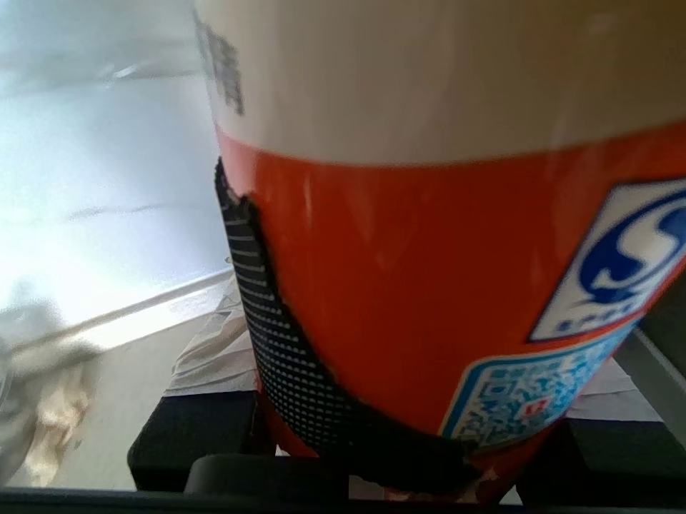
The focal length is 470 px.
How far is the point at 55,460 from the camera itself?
0.452 m

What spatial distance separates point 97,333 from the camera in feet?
1.670

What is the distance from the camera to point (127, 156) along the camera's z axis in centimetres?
40.0

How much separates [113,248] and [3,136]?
0.445 feet

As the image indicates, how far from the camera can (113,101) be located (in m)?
0.366

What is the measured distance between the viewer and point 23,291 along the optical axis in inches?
17.52

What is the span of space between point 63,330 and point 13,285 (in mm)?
76

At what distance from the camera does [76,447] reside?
0.461m

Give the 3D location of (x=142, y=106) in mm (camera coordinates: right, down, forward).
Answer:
(-164, -123, 377)

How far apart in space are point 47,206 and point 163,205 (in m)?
0.096

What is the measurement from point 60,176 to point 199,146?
0.117m

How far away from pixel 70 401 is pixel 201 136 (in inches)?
12.45

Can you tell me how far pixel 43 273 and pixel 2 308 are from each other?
0.058 meters

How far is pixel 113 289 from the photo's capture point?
0.482m

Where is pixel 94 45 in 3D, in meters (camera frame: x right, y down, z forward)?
(-0.181, -0.154, 0.336)

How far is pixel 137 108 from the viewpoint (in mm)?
377

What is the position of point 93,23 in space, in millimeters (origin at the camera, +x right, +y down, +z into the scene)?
(-177, -166, 328)

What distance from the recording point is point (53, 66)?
0.336 meters
